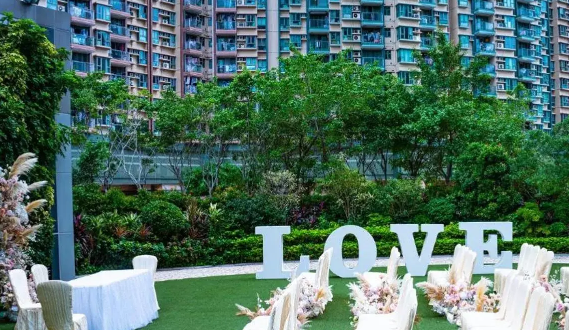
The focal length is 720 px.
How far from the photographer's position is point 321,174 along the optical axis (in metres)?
30.7

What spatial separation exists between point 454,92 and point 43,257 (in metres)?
19.2

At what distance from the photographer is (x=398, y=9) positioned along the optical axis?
50978mm

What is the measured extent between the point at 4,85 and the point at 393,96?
1677 cm

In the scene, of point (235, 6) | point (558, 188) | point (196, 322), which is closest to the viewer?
point (196, 322)

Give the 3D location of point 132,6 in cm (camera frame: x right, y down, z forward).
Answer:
(-984, -1034, 4871)

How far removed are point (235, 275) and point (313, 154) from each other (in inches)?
580

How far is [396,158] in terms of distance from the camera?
95.0 ft

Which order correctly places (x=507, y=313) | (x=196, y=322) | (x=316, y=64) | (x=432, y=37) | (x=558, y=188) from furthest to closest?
(x=432, y=37) → (x=316, y=64) → (x=558, y=188) → (x=196, y=322) → (x=507, y=313)

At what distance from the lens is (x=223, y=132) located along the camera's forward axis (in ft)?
90.5

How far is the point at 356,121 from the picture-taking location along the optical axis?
26.3 meters

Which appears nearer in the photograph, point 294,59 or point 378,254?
point 378,254

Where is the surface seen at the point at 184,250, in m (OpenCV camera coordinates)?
(-2.42, 2.08, 17.99)

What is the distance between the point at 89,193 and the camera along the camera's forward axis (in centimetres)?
2048

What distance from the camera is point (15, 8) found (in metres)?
13.6

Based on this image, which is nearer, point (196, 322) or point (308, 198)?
point (196, 322)

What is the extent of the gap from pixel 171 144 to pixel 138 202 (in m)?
9.01

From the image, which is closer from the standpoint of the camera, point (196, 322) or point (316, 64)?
point (196, 322)

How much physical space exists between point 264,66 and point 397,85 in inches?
941

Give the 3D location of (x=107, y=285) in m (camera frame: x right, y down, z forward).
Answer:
(-2.13, 1.47, 9.05)

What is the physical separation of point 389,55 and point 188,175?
24106mm

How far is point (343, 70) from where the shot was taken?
26633mm

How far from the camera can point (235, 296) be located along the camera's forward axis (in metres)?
12.5
